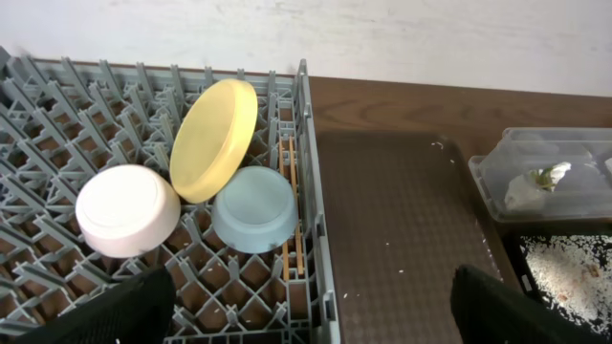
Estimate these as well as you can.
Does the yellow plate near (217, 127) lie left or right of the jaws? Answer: left
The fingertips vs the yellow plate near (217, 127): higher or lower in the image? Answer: lower
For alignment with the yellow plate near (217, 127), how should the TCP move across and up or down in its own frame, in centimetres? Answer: left 11.6; down 5.1
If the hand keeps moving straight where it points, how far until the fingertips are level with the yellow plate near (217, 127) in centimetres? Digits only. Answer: 31.1
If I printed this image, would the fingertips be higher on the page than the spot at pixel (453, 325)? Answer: yes
